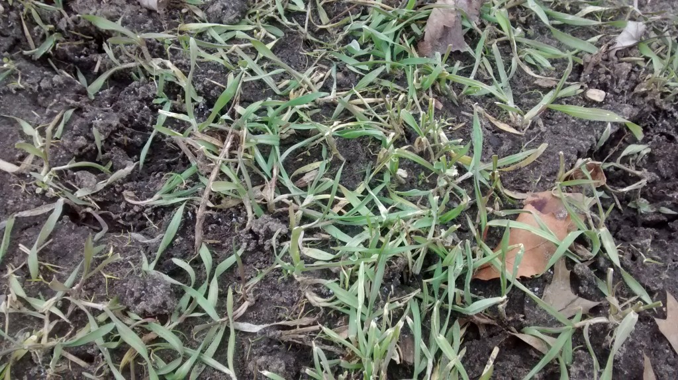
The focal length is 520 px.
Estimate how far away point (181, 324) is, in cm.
32.9
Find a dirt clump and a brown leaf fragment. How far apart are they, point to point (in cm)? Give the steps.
Dirt clump: pixel (147, 295), depth ≈ 32.1 cm
Brown leaf fragment: pixel (532, 240), depth ≈ 35.6 cm
Difference in the image plane ≈ 25.5 cm
Depth difference = 35.6 - 32.1 = 3.5 cm
Straight-line distance = √(difference in the image plane² + depth difference²) = √(25.5² + 3.5²) = 25.7 cm
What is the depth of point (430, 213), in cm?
35.8
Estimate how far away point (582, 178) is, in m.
0.382
